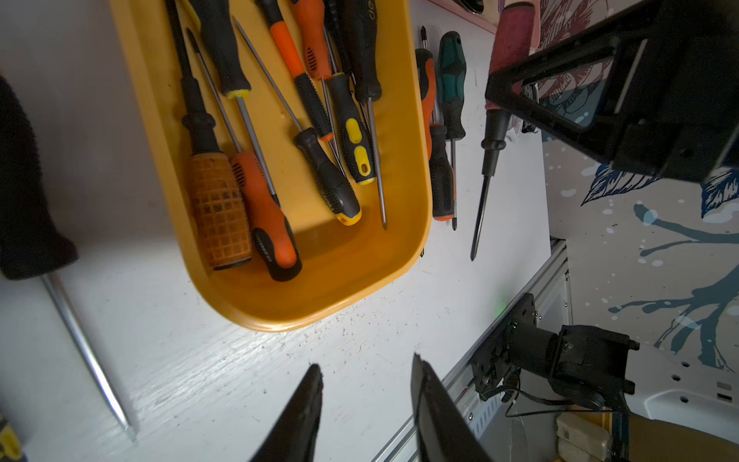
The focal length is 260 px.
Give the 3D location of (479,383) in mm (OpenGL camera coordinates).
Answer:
(159, -208, -367)

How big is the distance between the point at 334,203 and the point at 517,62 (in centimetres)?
14.3

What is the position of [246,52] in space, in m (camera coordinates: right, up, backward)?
(-0.082, 0.111, -0.176)

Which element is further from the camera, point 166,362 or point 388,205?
point 388,205

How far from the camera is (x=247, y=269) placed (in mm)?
175

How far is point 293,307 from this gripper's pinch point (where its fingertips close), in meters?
0.069

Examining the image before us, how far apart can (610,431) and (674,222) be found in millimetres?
407

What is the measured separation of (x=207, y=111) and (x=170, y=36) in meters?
0.041

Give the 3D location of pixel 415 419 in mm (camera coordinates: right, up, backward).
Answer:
(17, -64, -92)

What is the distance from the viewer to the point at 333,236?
219 millimetres

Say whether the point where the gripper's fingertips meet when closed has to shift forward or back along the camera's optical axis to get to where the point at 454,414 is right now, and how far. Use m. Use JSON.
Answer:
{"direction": "back", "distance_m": 0.027}

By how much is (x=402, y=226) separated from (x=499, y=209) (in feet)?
0.862

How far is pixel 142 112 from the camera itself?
9.7cm

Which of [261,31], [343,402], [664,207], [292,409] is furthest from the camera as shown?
[664,207]

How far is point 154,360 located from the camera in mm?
152

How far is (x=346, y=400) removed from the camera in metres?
0.238

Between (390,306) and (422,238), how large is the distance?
10.1cm

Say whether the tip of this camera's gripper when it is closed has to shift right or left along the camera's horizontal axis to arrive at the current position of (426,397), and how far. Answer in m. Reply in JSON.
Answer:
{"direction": "right", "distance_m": 0.017}

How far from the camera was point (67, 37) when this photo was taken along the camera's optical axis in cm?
12.8

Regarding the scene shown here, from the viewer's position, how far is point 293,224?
0.199 meters

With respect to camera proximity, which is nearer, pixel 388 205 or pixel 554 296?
pixel 388 205

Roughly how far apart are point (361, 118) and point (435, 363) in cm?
27.7

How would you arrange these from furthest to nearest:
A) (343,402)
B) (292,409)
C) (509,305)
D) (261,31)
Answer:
1. (509,305)
2. (343,402)
3. (261,31)
4. (292,409)

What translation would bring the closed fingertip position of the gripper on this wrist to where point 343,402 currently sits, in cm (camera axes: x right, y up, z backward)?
(-2.3, -10.0, -14.0)

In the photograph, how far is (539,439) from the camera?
528 mm

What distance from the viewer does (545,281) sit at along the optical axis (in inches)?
20.92

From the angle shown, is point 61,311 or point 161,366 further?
point 161,366
